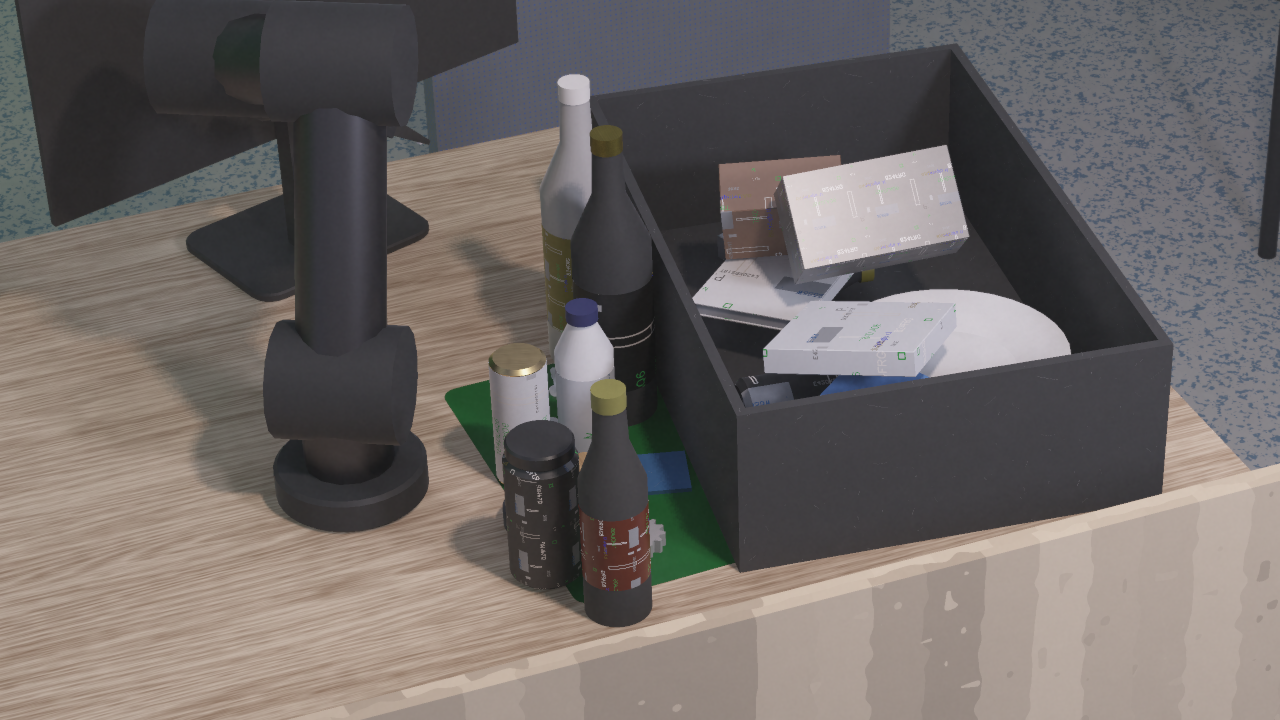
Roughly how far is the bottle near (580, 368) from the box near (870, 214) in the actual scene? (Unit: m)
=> 0.33
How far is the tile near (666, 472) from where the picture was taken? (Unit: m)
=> 2.79
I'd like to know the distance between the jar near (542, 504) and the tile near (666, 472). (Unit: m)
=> 0.22
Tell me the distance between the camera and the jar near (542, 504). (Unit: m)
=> 2.60
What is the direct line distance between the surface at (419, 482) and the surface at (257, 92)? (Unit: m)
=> 0.39
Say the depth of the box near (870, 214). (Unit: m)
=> 2.85
